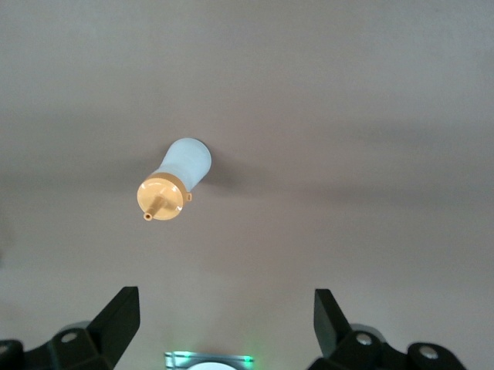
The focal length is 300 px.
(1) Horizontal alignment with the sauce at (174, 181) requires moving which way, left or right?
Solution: Left.
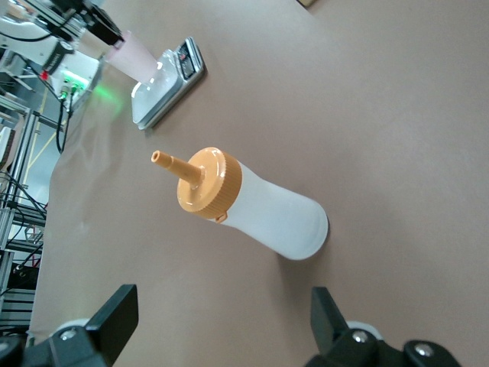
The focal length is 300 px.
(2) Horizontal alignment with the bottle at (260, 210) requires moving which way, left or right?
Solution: Right.
